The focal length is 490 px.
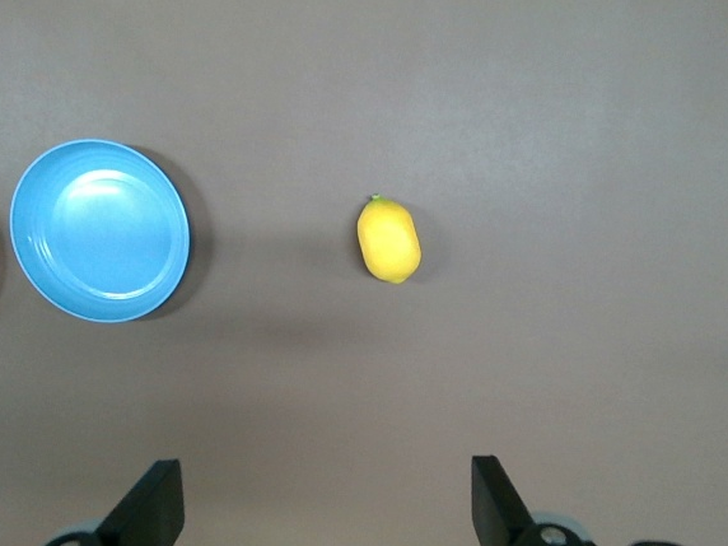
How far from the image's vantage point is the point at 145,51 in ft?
1.690

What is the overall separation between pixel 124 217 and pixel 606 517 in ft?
2.160

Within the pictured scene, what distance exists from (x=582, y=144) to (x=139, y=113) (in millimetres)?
468

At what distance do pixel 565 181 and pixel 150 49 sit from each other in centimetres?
45.5

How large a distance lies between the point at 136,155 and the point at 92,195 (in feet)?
0.244

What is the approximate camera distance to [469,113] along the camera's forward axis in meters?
0.511

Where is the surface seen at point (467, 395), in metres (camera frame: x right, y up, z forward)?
(0.119, -0.140, 0.562)

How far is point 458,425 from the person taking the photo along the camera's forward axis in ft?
1.864

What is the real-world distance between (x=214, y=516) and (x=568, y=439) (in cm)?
43.9

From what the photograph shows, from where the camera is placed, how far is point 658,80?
0.497 meters

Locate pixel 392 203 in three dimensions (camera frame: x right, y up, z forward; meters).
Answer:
(0.029, 0.070, 0.496)

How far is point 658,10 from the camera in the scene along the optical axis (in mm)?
486

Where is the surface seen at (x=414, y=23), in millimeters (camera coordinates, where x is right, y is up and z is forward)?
(51, 251, 499)

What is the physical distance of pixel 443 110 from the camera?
512 millimetres

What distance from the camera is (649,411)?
0.555 m

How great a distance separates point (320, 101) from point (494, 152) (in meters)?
0.189

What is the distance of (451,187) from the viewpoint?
525mm

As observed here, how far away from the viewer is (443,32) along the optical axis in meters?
0.499

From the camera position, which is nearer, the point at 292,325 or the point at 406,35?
the point at 406,35

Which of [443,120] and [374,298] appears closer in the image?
[443,120]
